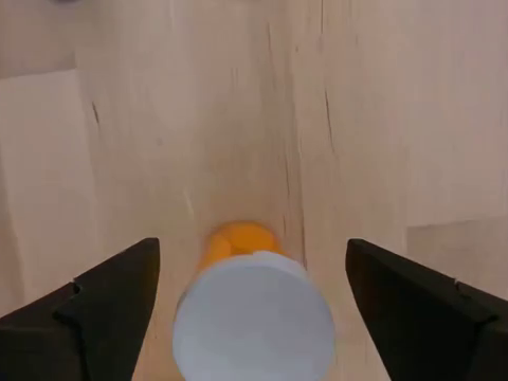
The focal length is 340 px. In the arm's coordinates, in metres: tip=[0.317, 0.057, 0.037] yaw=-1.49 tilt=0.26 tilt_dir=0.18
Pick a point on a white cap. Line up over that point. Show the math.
White cap: at (252, 314)
Spot straight below the gripper: (258, 250)
Offset right in the image ≈ -0.002 m
Offset up in the image ≈ -0.013 m
Image right, in the arm's axes = (cos(yaw), sin(yaw)) = (cos(-1.49), sin(-1.49)) = (0.081, -0.997)
Image up, in the arm's axes = (-sin(yaw), cos(yaw)) = (0.997, 0.081)
Move = offset right × image right + offset up × image up = -0.002 × (0.081, -0.997) + (-0.013) × (0.997, 0.081) = (-0.013, 0.001) m
New position = tip + move = (0.317, 0.057) + (-0.013, 0.001) = (0.304, 0.058) m
Length of the move = √((-0.013)² + 0.001²) = 0.013 m
Lined up already (within 0.02 m)? 0.013 < 0.02, so yes
